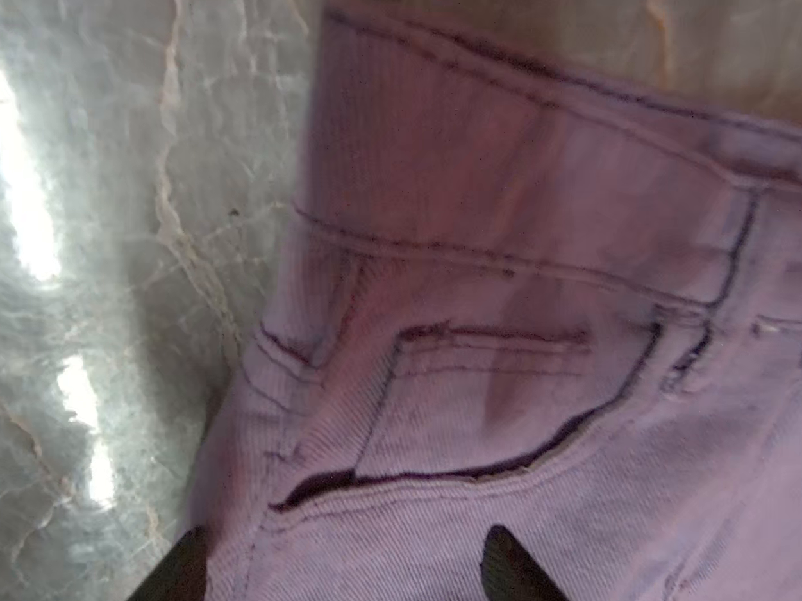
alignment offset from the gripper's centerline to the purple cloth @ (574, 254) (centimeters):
6 right / 5 up
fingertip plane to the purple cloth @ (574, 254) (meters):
0.04
